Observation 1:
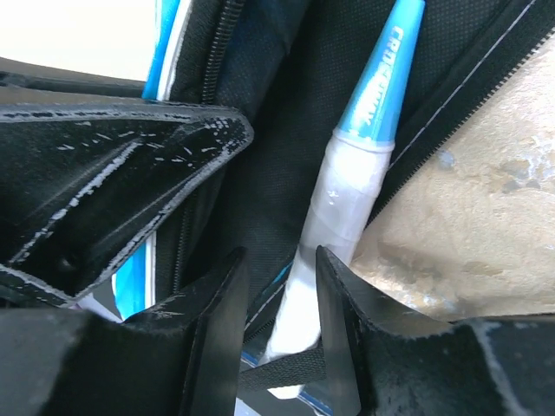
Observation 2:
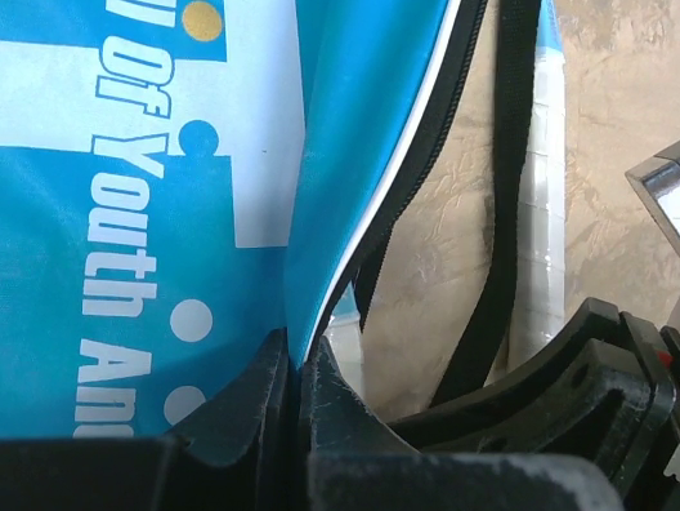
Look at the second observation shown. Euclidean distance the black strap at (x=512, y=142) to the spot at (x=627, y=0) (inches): 6
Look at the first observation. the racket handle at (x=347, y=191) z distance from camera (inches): 5
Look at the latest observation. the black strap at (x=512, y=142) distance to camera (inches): 10
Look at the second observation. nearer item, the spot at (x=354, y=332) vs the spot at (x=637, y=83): spot at (x=354, y=332)
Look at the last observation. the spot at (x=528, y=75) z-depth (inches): 10
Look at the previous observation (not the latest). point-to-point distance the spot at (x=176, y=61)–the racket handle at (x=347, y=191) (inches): 3
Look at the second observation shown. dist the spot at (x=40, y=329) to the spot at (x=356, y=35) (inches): 5
